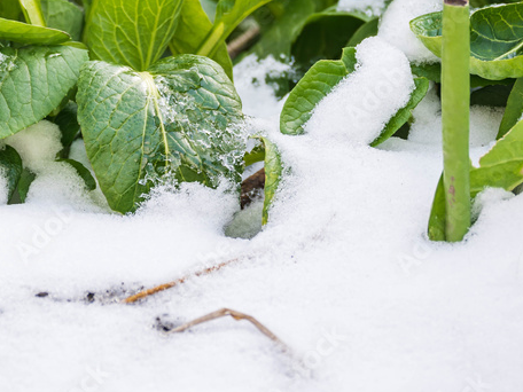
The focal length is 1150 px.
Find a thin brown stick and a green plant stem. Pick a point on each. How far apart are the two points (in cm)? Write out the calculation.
Thin brown stick: pixel (235, 316), depth ≈ 46.2 cm
Green plant stem: pixel (454, 117), depth ≈ 45.1 cm
Difference across the image ≈ 11.7 cm
Depth difference = 46.2 - 45.1 = 1.1 cm
Straight-line distance = √(difference across the image² + depth difference²) = √(11.7² + 1.1²) = 11.8 cm
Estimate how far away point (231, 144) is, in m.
0.525
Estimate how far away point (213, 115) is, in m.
0.528
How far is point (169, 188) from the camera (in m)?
0.517
